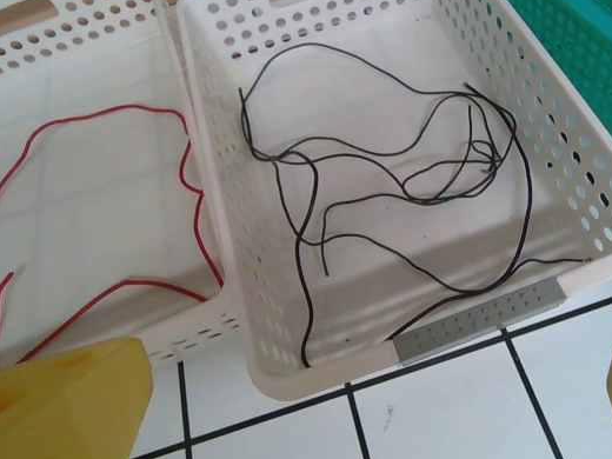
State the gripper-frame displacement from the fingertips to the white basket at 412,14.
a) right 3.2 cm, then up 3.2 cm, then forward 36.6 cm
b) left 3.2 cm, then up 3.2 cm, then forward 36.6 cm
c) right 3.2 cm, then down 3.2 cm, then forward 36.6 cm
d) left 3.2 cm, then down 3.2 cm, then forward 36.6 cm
a
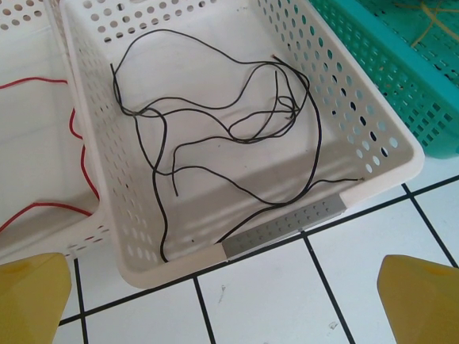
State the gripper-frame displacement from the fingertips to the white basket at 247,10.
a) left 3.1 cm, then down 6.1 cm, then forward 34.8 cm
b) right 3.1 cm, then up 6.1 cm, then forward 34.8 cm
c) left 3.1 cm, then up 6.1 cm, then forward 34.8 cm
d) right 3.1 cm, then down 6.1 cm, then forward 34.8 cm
b
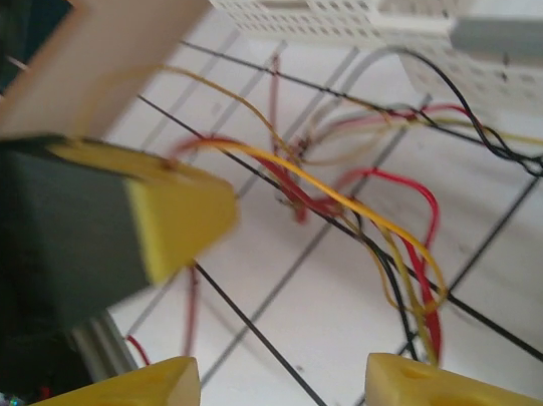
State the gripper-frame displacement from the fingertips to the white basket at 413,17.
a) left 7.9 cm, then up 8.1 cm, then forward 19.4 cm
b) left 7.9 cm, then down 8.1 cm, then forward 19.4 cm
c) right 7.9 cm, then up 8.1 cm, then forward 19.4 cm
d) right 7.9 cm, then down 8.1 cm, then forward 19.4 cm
c
